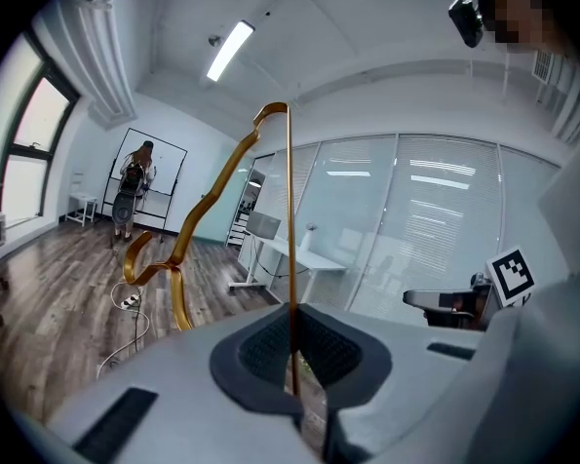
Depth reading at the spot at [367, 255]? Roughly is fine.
approx. 1.3 m
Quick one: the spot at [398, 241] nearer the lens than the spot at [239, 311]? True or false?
true
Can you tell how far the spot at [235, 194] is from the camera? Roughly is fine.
approx. 3.4 m
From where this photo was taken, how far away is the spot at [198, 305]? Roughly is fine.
approx. 1.2 m
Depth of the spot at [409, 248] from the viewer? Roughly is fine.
approx. 1.1 m
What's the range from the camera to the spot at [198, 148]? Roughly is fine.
approx. 2.6 m
